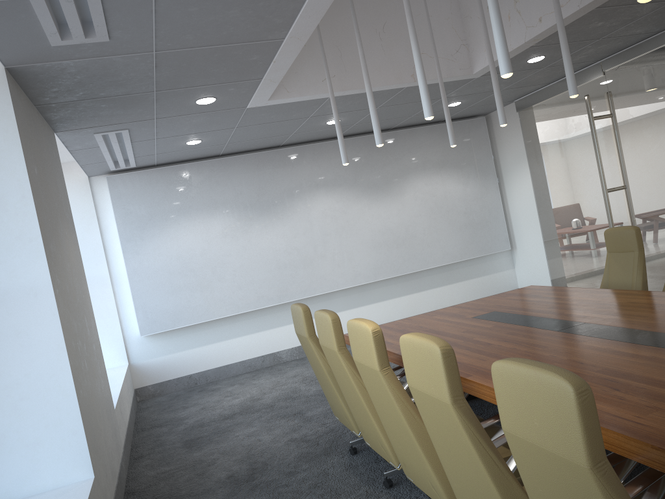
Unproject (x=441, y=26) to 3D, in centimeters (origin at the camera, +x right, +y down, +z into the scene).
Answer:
(131, -269, 695)

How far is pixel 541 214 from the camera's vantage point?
32.0 ft

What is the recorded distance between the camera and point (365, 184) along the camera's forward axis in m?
9.80

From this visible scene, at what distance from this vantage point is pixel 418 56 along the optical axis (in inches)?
168

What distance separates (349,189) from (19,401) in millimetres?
6606

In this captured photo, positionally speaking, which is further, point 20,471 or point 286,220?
point 286,220

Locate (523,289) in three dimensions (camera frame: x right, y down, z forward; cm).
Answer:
(212, 44, 639)

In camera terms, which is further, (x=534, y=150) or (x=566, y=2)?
(x=534, y=150)

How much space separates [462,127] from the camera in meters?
10.4

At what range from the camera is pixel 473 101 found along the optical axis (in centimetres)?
903

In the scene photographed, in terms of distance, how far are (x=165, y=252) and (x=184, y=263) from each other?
1.07 ft

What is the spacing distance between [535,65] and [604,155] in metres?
1.85

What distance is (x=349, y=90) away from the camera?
260 inches

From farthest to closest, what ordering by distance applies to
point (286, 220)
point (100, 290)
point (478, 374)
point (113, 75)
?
point (286, 220)
point (100, 290)
point (113, 75)
point (478, 374)

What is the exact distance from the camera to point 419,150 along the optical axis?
1011 cm

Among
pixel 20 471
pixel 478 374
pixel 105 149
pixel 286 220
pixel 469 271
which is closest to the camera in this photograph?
pixel 478 374

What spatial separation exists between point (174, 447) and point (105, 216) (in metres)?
4.05

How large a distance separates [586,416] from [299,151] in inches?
324

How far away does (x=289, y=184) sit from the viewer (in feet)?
30.9

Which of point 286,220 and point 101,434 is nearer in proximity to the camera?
point 101,434

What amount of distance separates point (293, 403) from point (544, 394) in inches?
218

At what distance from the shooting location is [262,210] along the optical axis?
927 centimetres

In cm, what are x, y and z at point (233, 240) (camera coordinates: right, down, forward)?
(-157, -15, 912)
